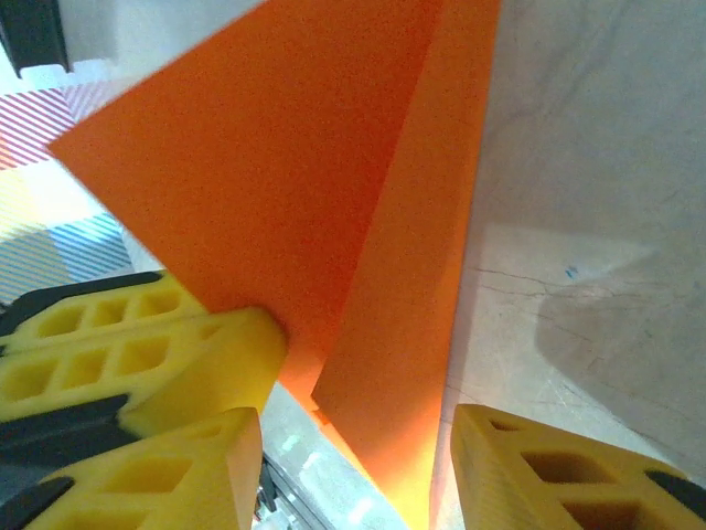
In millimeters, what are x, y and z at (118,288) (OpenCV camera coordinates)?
(-62, 6, 116)

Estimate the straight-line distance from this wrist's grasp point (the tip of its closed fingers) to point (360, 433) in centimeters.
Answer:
3.0

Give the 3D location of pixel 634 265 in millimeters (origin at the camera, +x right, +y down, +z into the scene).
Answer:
(49, 0, 74)

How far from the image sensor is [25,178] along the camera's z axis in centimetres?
56.8

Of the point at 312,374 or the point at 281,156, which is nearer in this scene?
the point at 281,156

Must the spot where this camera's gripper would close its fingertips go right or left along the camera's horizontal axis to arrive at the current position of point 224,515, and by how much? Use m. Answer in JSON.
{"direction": "left", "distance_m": 0.021}

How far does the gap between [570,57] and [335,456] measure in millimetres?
213

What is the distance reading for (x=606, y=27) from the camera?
2.52 inches

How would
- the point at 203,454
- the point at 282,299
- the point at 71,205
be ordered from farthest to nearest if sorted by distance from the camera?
the point at 71,205
the point at 282,299
the point at 203,454

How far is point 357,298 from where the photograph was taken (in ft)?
0.326

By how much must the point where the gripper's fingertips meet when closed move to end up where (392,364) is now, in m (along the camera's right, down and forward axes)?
(0.010, -0.010, 0.019)

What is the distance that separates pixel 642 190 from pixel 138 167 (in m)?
0.088

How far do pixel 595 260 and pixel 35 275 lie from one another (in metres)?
0.707

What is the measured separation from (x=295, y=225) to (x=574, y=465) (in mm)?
67

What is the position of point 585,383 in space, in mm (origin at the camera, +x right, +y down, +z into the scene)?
(50, 25, 91)

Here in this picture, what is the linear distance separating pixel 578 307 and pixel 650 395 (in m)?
0.020

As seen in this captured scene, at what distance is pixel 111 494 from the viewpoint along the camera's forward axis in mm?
60

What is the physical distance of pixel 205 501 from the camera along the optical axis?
0.060m

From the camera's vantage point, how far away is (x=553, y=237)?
0.275 ft

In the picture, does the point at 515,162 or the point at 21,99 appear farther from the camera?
the point at 21,99

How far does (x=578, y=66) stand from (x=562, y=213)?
0.025 m

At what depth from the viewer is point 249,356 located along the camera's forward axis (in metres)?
0.100

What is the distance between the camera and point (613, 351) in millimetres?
83

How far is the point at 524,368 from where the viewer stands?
0.102 meters

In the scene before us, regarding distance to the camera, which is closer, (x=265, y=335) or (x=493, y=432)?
(x=493, y=432)

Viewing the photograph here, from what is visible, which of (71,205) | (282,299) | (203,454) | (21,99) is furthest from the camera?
(71,205)

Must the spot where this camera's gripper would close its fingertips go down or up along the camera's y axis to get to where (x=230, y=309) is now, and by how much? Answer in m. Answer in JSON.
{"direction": "up", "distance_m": 0.025}
